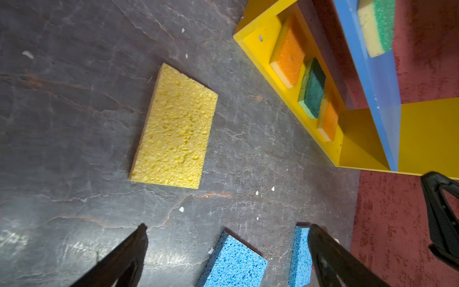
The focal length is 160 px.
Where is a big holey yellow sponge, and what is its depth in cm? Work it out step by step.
Location: (172, 146)
Opposite edges: (163, 184), (192, 79)
Size in pixels = √((192 - 163)² + (184 - 79)²) = 109 px
Real size ≈ 11.8 cm
Distance from the camera = focal length · real size / size in pixels = 160 · 11.8 / 109 = 17.3 cm
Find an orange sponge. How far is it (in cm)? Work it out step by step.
Location: (287, 57)
Opposite edges: (281, 81), (297, 19)
Size in pixels = √((297 - 281)² + (81 - 19)²) = 64 px
Real size ≈ 11.9 cm
Distance from the camera = focal length · real size / size in pixels = 160 · 11.9 / 64 = 29.8 cm
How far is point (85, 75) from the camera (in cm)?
14.6
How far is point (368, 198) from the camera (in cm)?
71.8
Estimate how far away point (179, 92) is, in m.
0.19
